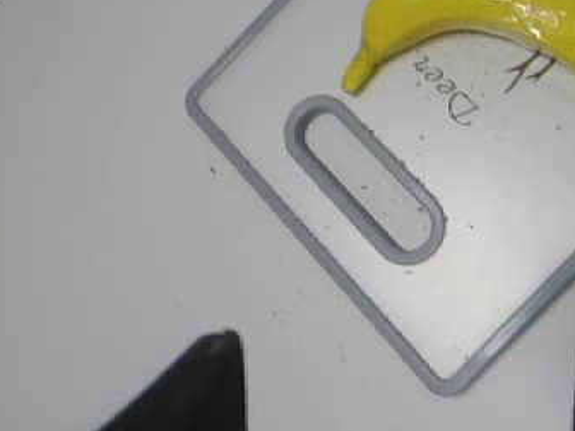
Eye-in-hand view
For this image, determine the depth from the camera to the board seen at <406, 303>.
414 mm
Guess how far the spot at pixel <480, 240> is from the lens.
404 mm
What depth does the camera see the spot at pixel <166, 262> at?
473 mm
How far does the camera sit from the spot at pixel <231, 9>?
479 mm
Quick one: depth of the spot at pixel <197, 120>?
471 mm
